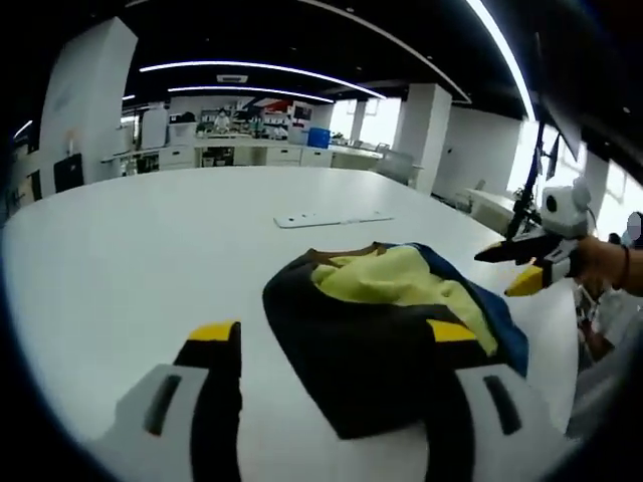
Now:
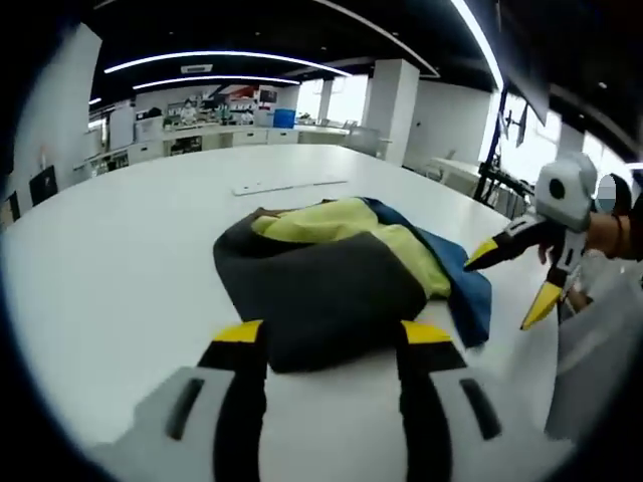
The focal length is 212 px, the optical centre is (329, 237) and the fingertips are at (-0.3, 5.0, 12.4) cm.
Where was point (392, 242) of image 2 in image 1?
[452, 304]
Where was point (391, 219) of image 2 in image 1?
[445, 272]
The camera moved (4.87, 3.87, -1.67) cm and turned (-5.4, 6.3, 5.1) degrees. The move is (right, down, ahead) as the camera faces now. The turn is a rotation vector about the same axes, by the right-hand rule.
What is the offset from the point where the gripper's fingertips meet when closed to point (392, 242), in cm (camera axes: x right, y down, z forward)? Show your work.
Match in image 1: (452, 304)
Lens distortion: too large to triangulate
Depth ≈ 18.0 cm
Right of the camera ≈ 5.5 cm
Down from the camera ≈ 0.5 cm
From the fingertips = (right, down, depth) - fingertips = (5.5, 0.5, 18.0) - (-0.3, 5.0, 12.4) = (5.8, -4.5, 5.6) cm
If I closed now, would that point be between the fingertips? no
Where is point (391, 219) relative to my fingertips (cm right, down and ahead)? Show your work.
Match in image 1: (445, 272)
Lens distortion: too large to triangulate
Depth ≈ 32.5 cm
Right of the camera ≈ 9.8 cm
Down from the camera ≈ -2.8 cm
From the fingertips = (right, down, depth) - fingertips = (9.8, -2.8, 32.5) - (-0.3, 5.0, 12.4) = (10.1, -7.8, 20.1) cm
If I closed now, would that point be between the fingertips? no
